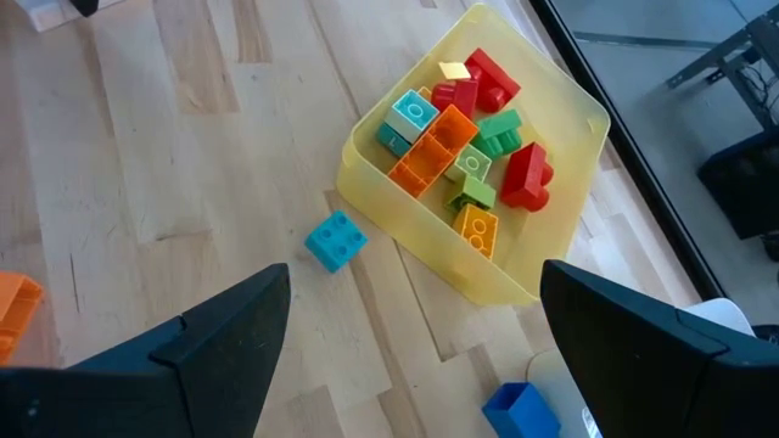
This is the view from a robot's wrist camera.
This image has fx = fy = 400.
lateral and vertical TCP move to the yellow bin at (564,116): Right 18.3 cm and up 0.8 cm
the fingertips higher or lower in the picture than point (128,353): Higher
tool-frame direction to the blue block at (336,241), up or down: Down
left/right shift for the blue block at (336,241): Left 4.8 cm
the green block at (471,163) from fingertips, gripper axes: Right 6.6 cm, down 2.6 cm and forward 26.3 cm
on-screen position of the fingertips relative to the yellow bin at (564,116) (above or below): Below
